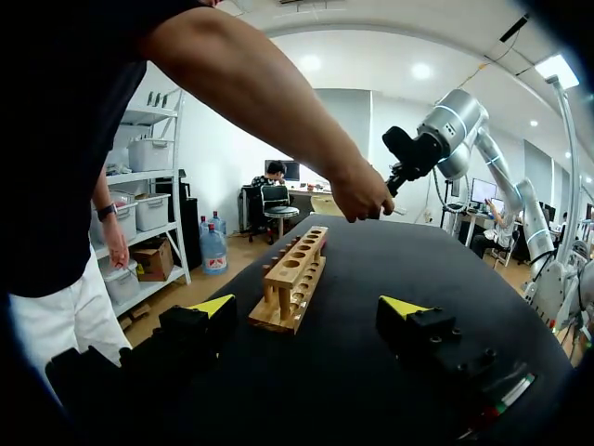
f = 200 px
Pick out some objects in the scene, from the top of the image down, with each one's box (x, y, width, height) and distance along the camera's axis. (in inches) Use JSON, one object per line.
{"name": "computer monitor", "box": [265, 160, 35, 22], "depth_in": 106.5}
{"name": "blue water bottle", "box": [209, 211, 17, 25], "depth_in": 85.7}
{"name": "blue water bottle", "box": [200, 223, 27, 52], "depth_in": 64.6}
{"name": "wooden test tube rack", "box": [249, 227, 79, 107], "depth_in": 8.5}
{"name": "brown cardboard box", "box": [130, 237, 44, 45], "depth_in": 43.9}

